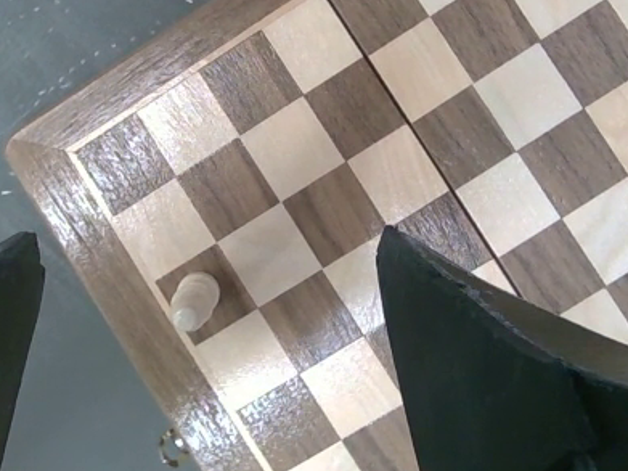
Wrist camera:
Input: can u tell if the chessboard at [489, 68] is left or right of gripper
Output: right
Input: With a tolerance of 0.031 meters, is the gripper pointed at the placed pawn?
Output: no
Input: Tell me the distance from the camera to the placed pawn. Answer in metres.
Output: 0.223 meters
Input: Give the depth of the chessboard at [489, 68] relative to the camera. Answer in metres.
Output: 0.240 meters
